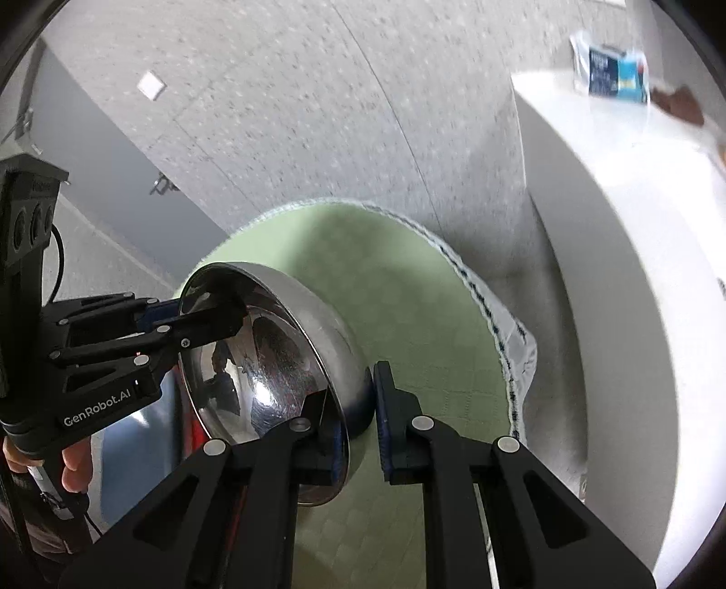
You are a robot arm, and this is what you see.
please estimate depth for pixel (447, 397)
6.2 in.
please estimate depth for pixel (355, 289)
9.3 in.
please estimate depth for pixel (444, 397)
6.3 in.
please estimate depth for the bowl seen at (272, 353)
6.0 in.
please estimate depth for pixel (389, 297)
8.5 in.
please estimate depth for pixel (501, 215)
33.4 in.
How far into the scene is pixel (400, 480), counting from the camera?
2.5 in.
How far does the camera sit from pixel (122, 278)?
49.1 in.
